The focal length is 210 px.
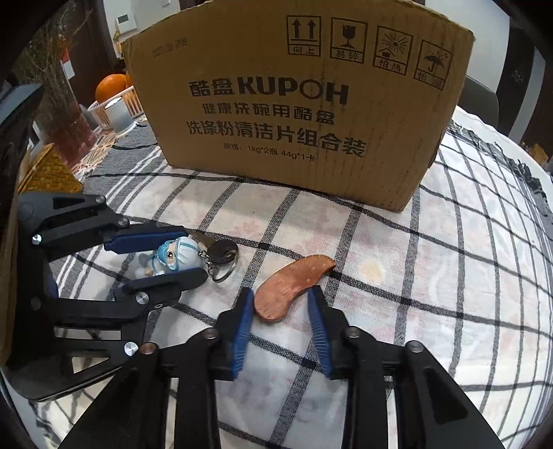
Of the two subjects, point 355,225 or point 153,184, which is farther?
point 153,184

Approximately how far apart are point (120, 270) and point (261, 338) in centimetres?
12.9

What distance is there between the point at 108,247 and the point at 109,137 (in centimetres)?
38.6

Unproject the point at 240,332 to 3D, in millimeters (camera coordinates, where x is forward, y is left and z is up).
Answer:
(80, 16, -39)

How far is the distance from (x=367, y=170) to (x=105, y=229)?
173 mm

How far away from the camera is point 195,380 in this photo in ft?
0.168

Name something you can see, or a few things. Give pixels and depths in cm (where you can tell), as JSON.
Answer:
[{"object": "large cardboard box", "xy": [294, 103], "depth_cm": 10.6}, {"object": "white cup", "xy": [119, 117], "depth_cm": 25.2}, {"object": "checked tablecloth", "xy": [467, 276]}]

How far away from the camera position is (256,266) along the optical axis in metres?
0.138

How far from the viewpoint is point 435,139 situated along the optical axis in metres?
0.088

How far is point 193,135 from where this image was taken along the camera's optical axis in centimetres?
15.1

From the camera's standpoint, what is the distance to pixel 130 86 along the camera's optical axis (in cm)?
25.8

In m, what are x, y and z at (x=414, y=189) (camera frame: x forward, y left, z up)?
(0.127, -0.096, 0.034)

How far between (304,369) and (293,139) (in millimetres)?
141

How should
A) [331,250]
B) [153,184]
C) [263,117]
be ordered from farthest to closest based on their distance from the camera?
[153,184], [331,250], [263,117]

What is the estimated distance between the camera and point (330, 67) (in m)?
0.080

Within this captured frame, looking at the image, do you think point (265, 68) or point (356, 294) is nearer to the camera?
point (265, 68)

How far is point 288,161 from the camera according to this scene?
148mm

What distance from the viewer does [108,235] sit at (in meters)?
0.098
